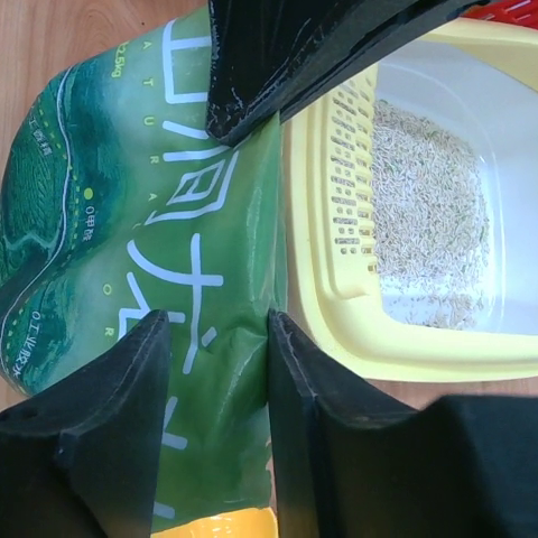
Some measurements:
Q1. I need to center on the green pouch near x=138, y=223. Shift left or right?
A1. Left.

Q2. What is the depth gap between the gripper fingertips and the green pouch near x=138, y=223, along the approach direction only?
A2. ~4 centimetres.

